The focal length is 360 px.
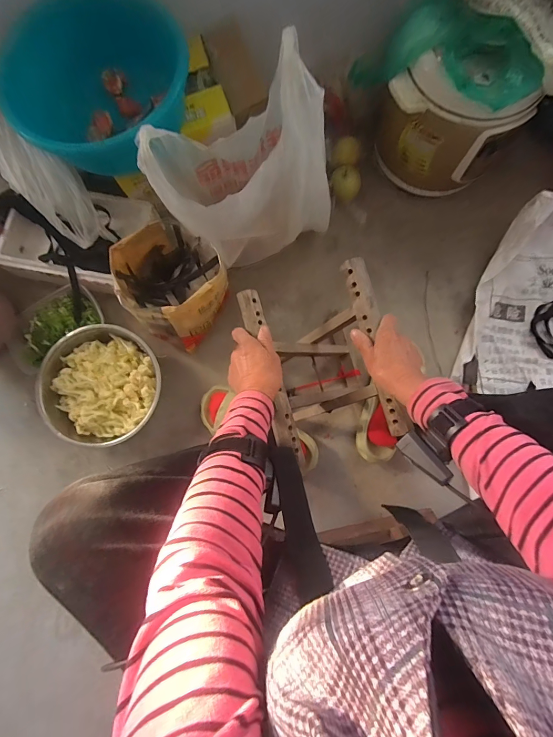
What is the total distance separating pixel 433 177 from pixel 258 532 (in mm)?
800

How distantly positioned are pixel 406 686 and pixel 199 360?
719 mm

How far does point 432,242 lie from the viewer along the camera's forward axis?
0.850 metres

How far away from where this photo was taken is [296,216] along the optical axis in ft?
2.272

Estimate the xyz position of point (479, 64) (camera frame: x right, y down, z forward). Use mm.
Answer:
(338, -507, 595)

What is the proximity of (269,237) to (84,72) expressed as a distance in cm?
44.3

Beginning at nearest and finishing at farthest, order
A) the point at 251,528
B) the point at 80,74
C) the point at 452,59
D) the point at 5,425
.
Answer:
the point at 251,528 < the point at 452,59 < the point at 80,74 < the point at 5,425

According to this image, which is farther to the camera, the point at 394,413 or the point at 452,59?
the point at 452,59

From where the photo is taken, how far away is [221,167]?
2.299ft

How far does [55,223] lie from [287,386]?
0.564 metres

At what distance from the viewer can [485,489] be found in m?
0.358

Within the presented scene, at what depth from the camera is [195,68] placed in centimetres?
69.8

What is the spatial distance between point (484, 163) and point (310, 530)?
2.509ft

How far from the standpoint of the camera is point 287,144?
0.557 m

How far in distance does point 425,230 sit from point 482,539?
702 mm

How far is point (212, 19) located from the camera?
2.370 feet

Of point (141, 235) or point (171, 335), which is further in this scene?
point (171, 335)

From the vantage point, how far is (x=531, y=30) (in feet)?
1.716

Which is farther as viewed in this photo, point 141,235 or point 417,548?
point 141,235

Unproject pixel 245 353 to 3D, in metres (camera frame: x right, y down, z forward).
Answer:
(-0.043, -0.021, 0.495)

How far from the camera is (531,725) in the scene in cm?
14.2

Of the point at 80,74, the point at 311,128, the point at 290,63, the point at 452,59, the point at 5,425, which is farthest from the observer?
the point at 5,425

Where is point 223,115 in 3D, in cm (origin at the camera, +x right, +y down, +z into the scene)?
(-10.3, -49.2, 69.2)
